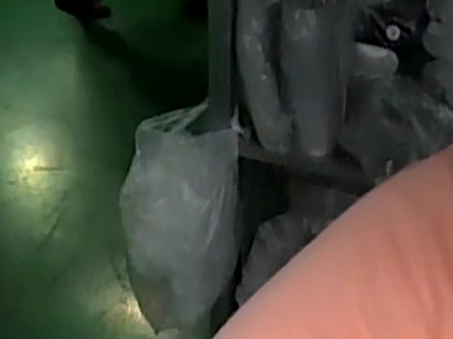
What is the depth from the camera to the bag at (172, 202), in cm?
144.0
